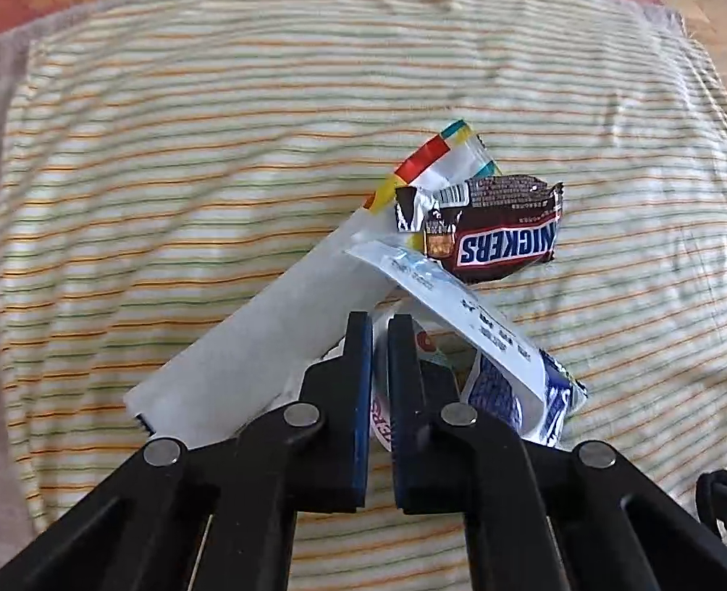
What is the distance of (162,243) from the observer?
0.639 feet

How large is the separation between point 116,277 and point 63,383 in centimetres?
5.8

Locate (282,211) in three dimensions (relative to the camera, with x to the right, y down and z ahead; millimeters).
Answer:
(-39, -39, 207)

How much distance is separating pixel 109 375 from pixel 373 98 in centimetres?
19.8

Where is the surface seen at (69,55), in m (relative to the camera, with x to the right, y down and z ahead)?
(-0.194, -0.144, 0.212)

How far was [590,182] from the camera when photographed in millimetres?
237

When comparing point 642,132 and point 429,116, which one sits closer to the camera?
point 429,116

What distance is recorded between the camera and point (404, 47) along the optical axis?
246mm

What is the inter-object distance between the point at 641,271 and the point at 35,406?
0.330 m

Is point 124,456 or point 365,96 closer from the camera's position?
point 124,456

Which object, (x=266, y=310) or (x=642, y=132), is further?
(x=642, y=132)

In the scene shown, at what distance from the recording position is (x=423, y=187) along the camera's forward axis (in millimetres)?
198

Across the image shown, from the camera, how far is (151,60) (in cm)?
21.8

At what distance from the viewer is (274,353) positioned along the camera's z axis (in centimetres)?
17.9

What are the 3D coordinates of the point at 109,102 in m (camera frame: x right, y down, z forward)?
(-0.148, -0.103, 0.209)

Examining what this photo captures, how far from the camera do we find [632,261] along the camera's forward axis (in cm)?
22.7

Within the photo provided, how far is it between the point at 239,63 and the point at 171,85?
42 mm

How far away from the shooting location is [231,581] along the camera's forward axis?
0.159 feet

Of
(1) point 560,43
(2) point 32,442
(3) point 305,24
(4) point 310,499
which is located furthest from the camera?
(1) point 560,43

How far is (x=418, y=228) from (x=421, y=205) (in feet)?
0.035

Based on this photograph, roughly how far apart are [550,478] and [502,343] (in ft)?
0.281

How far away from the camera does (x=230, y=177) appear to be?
0.207 meters

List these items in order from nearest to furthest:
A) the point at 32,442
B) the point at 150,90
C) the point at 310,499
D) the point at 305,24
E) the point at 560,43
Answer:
the point at 310,499
the point at 32,442
the point at 150,90
the point at 305,24
the point at 560,43
